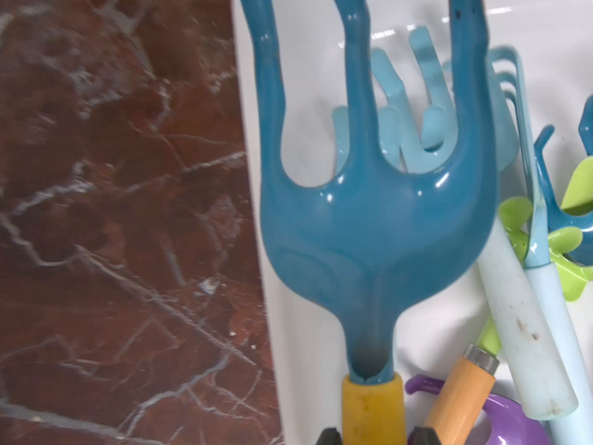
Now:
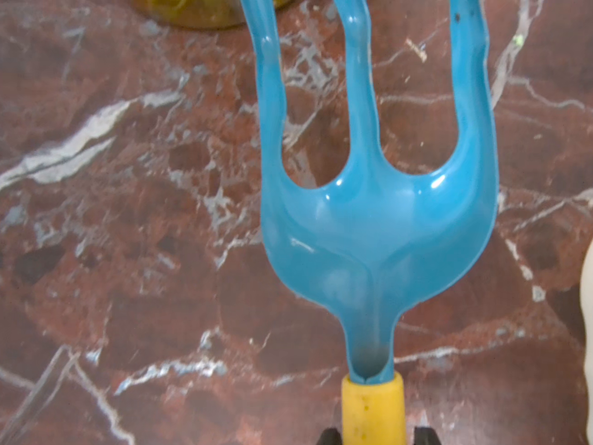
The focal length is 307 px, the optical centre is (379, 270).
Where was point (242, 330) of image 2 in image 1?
[102, 158]
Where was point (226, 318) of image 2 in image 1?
[90, 152]
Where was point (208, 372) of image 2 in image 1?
[81, 190]
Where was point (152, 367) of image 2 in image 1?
[40, 192]
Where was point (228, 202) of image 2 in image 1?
[87, 73]
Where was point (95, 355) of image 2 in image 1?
out of view
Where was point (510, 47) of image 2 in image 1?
out of view
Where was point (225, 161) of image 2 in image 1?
[82, 47]
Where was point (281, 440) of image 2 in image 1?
[134, 227]
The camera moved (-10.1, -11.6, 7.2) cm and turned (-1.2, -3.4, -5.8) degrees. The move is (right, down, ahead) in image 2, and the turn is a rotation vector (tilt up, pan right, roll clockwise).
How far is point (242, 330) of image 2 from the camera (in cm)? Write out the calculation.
Match in image 1: (102, 158)
Lens distortion: small, but non-square pixels can throw off triangulation
Estimated depth ≈ 13.8 cm
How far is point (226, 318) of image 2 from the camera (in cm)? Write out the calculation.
Match in image 1: (90, 152)
Lens distortion: small, but non-square pixels can throw off triangulation
Estimated depth ≈ 13.9 cm
